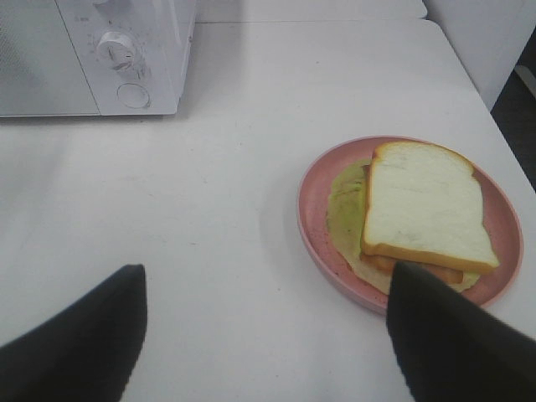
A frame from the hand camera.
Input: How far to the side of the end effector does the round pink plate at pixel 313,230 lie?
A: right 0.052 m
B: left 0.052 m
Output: A
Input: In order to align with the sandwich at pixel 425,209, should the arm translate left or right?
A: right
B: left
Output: A
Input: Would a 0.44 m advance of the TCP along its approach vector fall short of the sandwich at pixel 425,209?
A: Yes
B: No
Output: B
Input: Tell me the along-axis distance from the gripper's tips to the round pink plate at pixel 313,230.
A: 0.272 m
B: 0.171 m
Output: A
